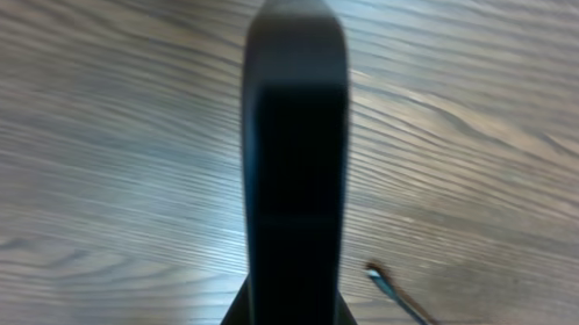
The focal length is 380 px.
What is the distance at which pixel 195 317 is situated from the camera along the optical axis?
0.957ft

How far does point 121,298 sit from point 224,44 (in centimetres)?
20.2

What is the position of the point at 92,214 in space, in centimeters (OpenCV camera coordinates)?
(-12.3, 3.2, 23.8)

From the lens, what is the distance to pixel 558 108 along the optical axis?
21.8 cm

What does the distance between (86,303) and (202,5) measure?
0.229m

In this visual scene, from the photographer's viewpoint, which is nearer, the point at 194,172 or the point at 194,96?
the point at 194,96

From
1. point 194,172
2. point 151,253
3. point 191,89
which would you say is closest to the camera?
point 191,89

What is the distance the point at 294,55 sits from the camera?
45 mm

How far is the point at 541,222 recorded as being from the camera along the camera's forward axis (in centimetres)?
26.3

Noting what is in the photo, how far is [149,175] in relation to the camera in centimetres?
22.7

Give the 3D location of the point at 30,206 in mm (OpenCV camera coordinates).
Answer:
(-158, 26, 233)

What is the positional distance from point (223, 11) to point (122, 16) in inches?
1.91

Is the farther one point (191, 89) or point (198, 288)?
point (198, 288)

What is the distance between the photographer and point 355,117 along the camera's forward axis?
0.703 feet

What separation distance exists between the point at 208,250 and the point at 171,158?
0.073 meters

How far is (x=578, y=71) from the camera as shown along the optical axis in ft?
0.679

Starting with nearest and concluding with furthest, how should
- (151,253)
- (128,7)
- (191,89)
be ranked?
(128,7)
(191,89)
(151,253)

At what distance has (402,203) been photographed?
247mm

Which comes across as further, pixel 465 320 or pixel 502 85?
pixel 465 320

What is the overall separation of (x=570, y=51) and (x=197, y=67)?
203 mm

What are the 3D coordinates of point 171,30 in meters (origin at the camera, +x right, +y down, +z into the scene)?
(-0.058, -0.065, 0.185)

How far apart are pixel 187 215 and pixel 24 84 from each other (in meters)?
0.113

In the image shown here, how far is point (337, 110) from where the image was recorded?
0.148 ft
